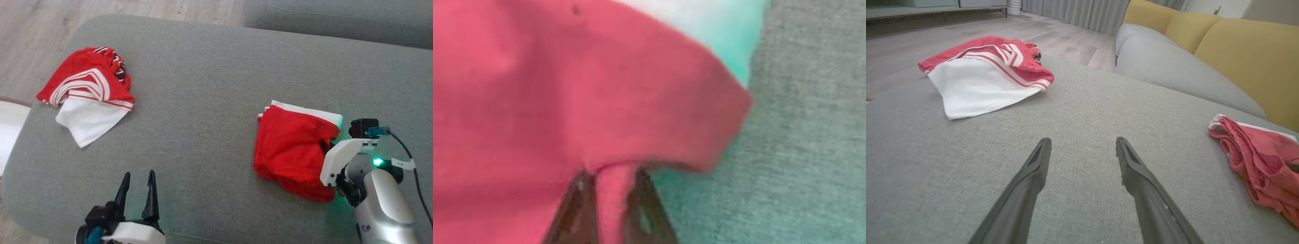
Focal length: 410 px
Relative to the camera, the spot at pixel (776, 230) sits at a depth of 9.7 centimetres.
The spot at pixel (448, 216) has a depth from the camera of 9.7 centimetres.
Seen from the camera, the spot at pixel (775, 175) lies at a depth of 10.1 centimetres.
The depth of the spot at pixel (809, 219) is 9.7 centimetres.
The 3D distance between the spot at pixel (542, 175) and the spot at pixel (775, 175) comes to 5.6 centimetres.
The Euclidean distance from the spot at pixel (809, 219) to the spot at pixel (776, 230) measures 0.8 centimetres.
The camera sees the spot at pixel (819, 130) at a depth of 10.4 centimetres.
